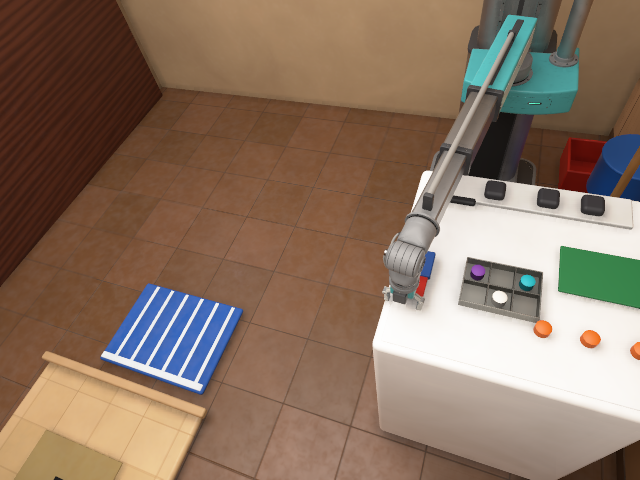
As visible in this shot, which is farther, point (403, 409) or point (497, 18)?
point (497, 18)

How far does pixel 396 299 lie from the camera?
1019 millimetres

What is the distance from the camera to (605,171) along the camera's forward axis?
5.884 feet

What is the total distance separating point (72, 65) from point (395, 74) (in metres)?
1.925

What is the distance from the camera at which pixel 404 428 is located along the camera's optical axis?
1573 millimetres

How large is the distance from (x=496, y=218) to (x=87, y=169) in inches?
102.19

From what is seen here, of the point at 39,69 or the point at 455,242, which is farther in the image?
the point at 39,69

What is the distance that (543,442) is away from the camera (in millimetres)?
1186

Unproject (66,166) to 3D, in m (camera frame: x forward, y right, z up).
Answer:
(2.671, -1.558, 0.452)

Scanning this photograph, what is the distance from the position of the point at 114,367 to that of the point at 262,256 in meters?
0.877

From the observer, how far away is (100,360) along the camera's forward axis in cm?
207.4

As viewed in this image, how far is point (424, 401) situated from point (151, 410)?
47.91 inches

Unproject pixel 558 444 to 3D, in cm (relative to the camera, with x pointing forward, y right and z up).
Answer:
(115.8, 63.6, -54.5)

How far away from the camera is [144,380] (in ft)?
6.512

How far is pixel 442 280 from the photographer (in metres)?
1.127

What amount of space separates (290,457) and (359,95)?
216.3cm

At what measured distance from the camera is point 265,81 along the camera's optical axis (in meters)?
3.019

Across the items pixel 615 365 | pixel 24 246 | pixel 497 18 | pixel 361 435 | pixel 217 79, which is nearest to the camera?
pixel 615 365

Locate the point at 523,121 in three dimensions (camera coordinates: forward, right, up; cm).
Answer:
(174.8, 81.8, 47.6)

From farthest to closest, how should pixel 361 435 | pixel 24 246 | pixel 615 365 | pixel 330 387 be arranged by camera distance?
pixel 24 246 → pixel 330 387 → pixel 361 435 → pixel 615 365

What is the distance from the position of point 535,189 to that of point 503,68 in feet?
1.163

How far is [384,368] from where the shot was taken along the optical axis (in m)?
1.142

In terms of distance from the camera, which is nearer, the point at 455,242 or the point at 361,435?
the point at 455,242
